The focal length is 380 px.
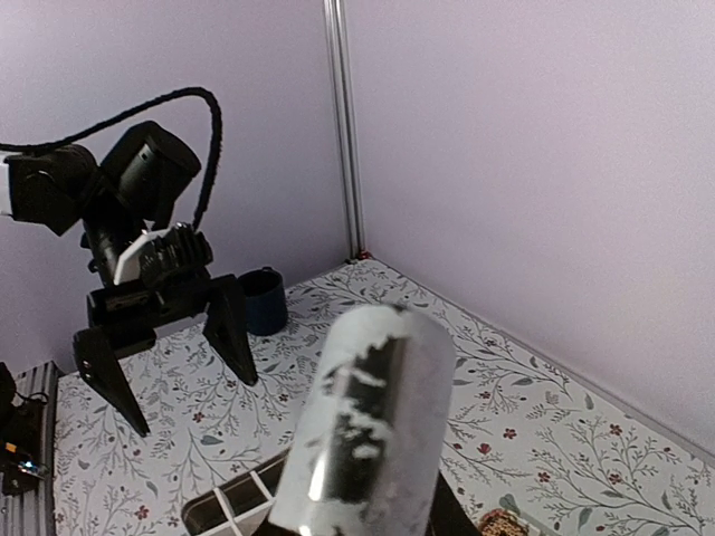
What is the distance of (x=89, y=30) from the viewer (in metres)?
0.431

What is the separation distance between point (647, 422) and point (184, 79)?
88.6 cm

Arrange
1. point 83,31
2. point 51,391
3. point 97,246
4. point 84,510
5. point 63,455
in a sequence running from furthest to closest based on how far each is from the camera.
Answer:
point 51,391, point 83,31, point 63,455, point 84,510, point 97,246

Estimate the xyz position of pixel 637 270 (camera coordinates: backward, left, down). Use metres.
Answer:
(-0.377, -0.338, 0.006)

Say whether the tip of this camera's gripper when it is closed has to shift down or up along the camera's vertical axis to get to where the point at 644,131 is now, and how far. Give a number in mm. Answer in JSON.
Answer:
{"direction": "up", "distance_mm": 199}

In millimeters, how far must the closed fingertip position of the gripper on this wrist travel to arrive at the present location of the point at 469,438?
381

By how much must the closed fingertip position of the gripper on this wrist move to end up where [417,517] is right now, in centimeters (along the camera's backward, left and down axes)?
(3.5, -0.9, -0.6)

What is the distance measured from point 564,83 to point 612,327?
31.9cm

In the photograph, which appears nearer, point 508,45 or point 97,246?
point 97,246

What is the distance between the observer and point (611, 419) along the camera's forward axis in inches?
15.46

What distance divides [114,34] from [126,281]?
0.507m

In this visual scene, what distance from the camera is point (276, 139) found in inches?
27.80

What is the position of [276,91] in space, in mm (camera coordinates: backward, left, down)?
(-668, 157, -336)

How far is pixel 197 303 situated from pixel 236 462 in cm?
24.8

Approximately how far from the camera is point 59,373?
57.5 centimetres

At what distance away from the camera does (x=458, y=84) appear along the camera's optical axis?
1.682ft

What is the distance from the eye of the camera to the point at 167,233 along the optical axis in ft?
0.657

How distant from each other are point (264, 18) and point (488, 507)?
826 millimetres

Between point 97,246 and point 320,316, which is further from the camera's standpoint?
point 320,316

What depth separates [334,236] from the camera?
86.8cm

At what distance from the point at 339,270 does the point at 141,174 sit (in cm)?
57.3

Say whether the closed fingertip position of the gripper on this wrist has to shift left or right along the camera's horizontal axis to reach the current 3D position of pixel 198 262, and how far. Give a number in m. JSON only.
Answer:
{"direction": "left", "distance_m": 0.097}

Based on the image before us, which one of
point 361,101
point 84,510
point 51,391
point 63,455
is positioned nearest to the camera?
point 84,510

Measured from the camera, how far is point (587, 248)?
16.97 inches

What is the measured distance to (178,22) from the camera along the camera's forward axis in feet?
1.681

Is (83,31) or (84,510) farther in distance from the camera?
(83,31)

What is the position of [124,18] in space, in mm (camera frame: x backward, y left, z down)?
(-456, 388, -411)
